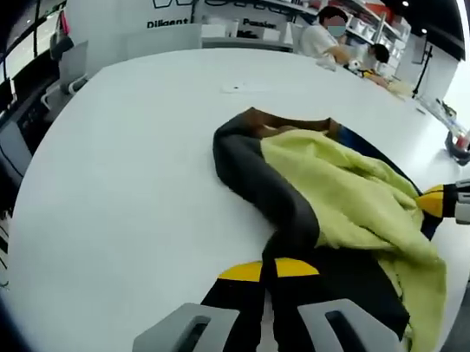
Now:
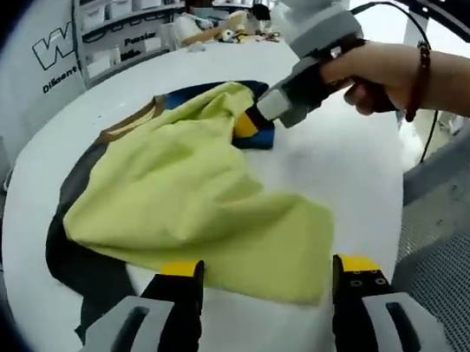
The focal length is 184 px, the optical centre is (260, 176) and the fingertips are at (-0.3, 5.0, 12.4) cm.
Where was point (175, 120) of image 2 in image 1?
[370, 173]
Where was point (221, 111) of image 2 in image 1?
[404, 187]
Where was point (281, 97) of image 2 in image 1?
out of view
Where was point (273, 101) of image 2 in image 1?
[467, 210]
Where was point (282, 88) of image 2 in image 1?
out of view
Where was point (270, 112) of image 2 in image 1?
[461, 215]
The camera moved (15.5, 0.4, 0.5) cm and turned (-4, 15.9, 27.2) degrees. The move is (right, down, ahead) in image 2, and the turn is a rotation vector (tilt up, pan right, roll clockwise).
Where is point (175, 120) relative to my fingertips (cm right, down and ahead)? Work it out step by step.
Match in image 1: (370, 173)
Lens distortion: too large to triangulate
Estimated depth ≈ 21.9 cm
Right of the camera ≈ -11.4 cm
Down from the camera ≈ -7.4 cm
Offset = (right, down, depth) - fingertips = (-11.4, -7.4, 21.9) - (-0.3, 5.0, 12.4) = (-11.1, -12.4, 9.5) cm
Would the fingertips close on that exact spot? no
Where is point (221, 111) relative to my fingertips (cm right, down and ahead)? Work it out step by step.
Match in image 1: (404, 187)
Lens distortion: too large to triangulate
Estimated depth ≈ 23.9 cm
Right of the camera ≈ -5.4 cm
Down from the camera ≈ -9.0 cm
Offset = (right, down, depth) - fingertips = (-5.4, -9.0, 23.9) - (-0.3, 5.0, 12.4) = (-5.1, -14.0, 11.5) cm
Would the fingertips close on that exact spot? no
